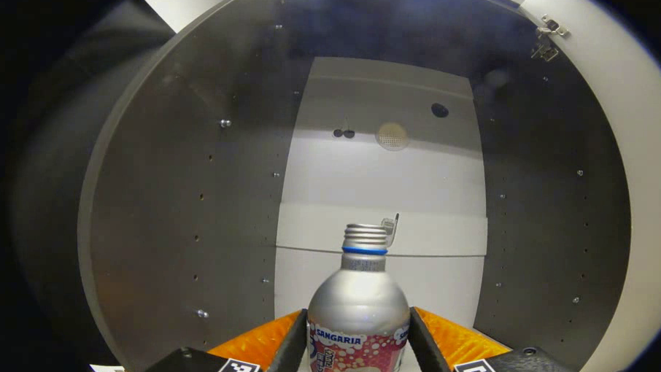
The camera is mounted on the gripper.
depth of pixel (563, 249):
14.4 cm
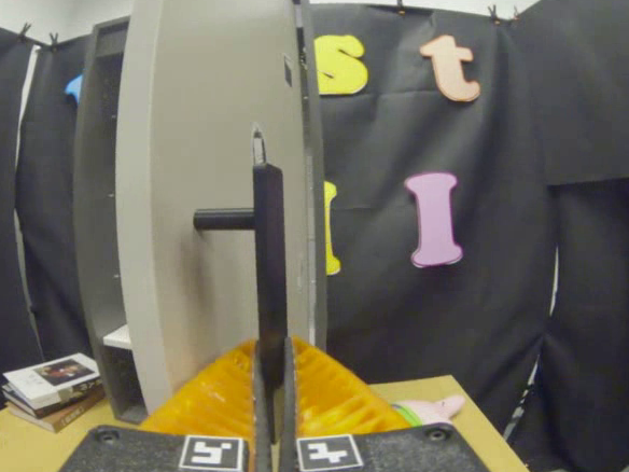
depth of pixel (497, 263):
100.1 cm
